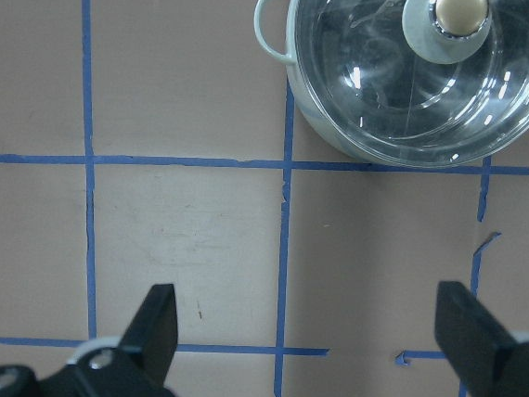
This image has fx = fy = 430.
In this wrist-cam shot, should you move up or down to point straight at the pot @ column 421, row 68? Up.
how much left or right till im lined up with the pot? Right: 132 mm.
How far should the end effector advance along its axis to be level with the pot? Approximately 312 mm.
